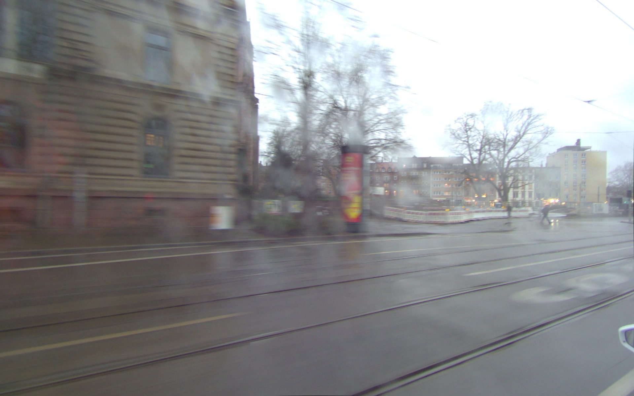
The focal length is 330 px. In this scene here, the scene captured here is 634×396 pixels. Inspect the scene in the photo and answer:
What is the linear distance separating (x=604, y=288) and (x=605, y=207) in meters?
63.4

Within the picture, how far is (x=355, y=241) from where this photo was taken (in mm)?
16590

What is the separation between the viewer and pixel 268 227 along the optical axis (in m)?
14.1

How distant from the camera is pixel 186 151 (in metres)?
17.4

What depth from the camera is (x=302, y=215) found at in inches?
595

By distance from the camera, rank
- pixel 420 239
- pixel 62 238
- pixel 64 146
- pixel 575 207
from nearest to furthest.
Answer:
pixel 62 238
pixel 64 146
pixel 420 239
pixel 575 207

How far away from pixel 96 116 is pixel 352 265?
1409cm

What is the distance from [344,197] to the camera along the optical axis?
16.9 m

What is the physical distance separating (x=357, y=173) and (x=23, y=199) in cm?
1515

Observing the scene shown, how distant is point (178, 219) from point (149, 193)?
1.91 m

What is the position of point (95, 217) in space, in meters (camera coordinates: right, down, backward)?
(-10.46, 0.78, -15.22)

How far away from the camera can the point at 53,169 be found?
14.5 m

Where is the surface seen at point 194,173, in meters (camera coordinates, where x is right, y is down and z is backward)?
(-6.80, -1.40, -17.71)

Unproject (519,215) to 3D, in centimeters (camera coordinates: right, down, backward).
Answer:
(2588, 196, -4215)

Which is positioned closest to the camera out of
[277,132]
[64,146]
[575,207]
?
[64,146]

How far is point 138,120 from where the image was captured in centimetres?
1632

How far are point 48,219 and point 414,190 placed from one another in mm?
27002

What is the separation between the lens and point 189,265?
56.6 feet

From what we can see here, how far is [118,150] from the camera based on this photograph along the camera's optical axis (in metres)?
15.8

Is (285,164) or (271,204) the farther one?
(285,164)

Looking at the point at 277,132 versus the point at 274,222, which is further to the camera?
the point at 277,132

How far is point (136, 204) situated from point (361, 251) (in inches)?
452

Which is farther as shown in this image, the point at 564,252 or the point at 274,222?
the point at 274,222
